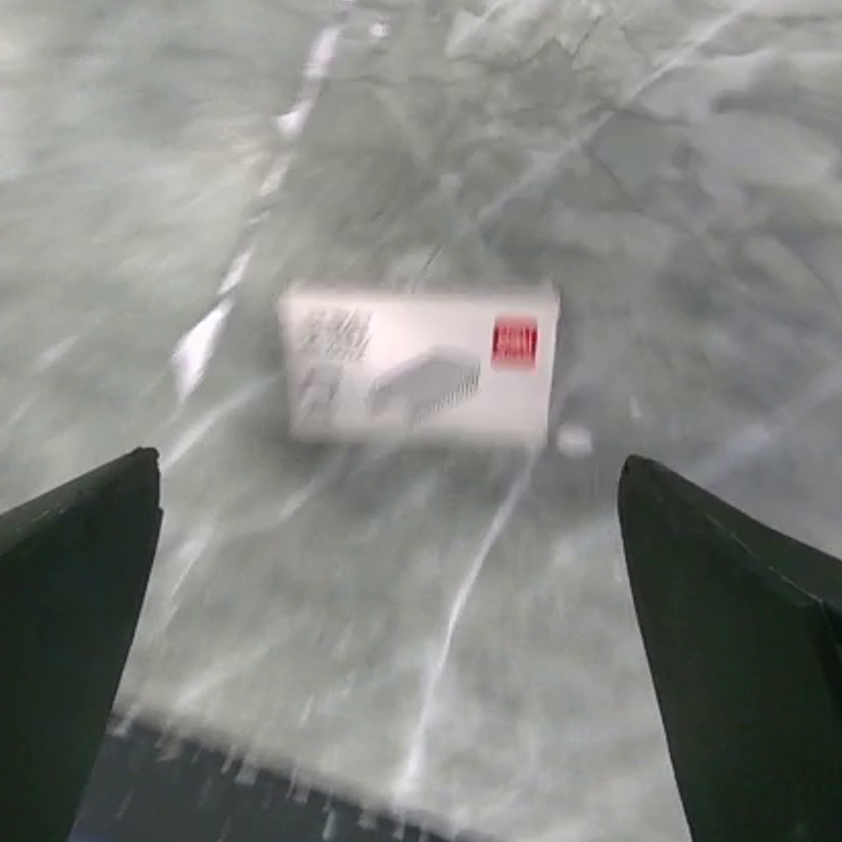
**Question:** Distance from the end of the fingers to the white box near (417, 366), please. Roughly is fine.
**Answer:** Approximately 0.02 meters

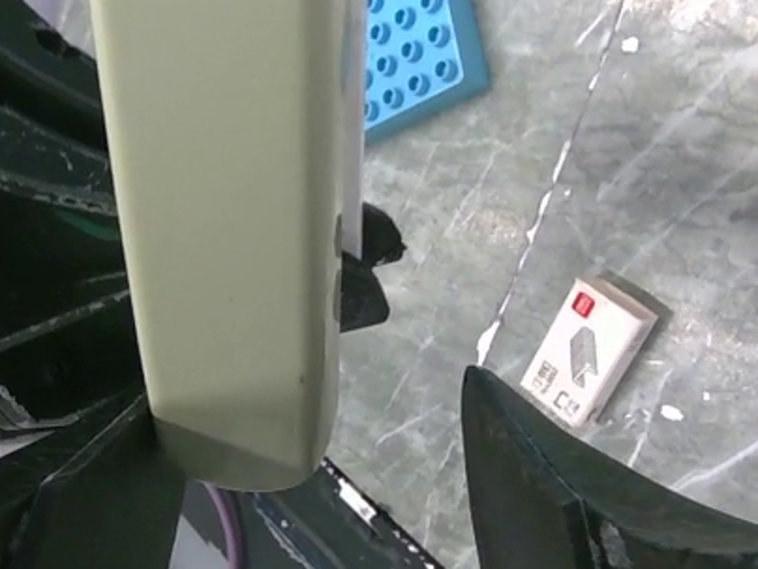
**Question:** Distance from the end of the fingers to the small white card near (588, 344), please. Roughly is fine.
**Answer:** Approximately 0.17 meters

